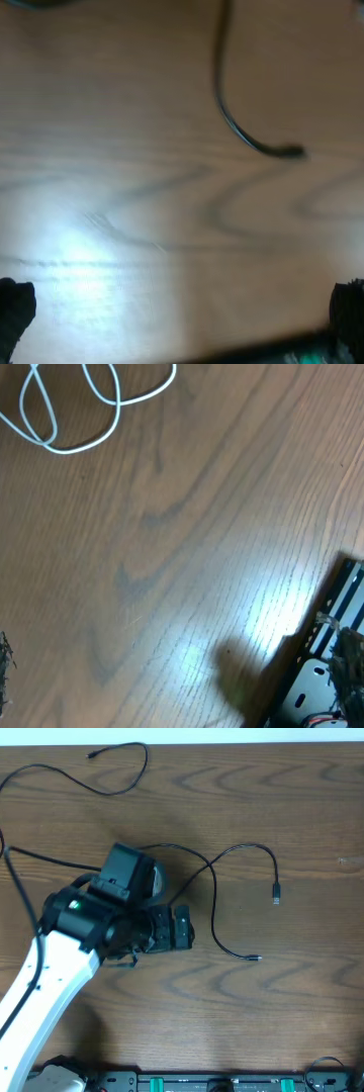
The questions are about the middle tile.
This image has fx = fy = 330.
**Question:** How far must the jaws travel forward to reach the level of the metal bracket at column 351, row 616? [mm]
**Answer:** 199mm

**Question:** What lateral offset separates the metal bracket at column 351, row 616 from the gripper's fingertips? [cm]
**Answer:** 19.1cm to the right

